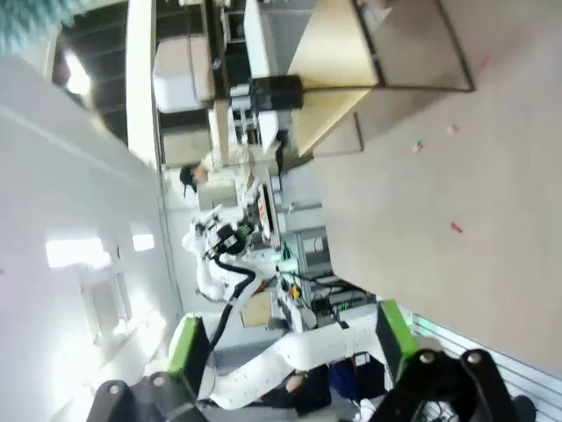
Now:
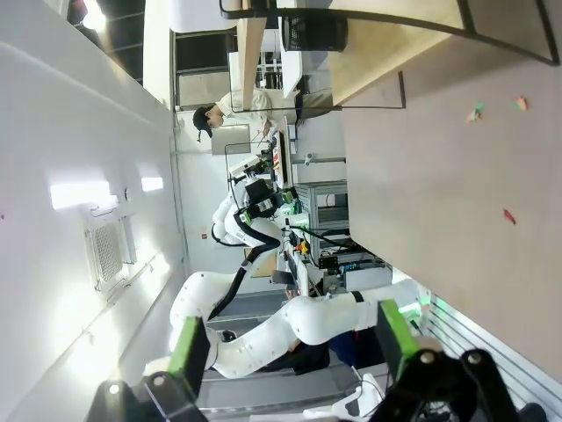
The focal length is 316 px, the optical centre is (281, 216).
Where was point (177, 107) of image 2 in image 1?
[163, 166]
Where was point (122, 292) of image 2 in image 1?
[120, 346]
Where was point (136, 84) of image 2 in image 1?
[123, 145]
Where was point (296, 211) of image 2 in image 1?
[285, 258]
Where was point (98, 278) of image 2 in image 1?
[96, 332]
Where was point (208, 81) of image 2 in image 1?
[192, 138]
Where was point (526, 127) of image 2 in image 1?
[457, 150]
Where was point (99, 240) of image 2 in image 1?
[95, 296]
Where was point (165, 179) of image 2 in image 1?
[155, 237]
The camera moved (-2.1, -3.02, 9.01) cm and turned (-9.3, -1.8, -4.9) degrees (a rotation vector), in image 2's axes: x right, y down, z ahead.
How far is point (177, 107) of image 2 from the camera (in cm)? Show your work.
Match in image 1: (163, 166)
Lens distortion: too large to triangulate
Estimated depth ≈ 566.6 cm
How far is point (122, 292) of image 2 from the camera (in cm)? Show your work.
Match in image 1: (120, 346)
Lens distortion: too large to triangulate
Estimated depth ≈ 311.4 cm
